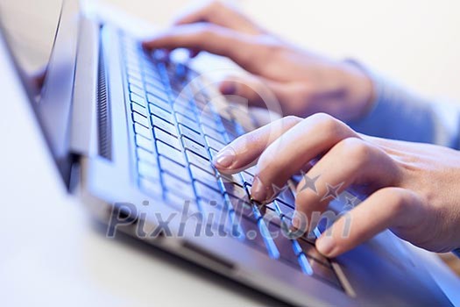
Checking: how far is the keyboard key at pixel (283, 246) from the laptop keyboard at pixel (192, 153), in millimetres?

approximately 83 millimetres

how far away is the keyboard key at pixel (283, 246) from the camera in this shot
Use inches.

approximately 14.7 inches

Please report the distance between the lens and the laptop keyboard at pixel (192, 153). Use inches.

approximately 16.5 inches

